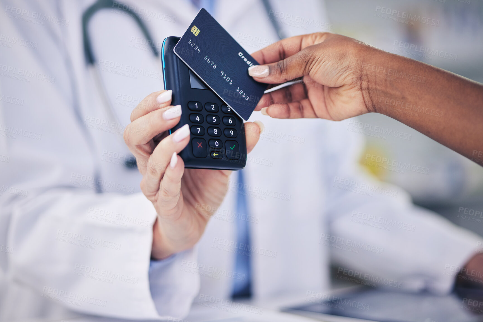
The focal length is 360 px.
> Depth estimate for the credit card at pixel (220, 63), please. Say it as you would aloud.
Twelve inches.
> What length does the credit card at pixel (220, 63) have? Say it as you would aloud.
Four inches.
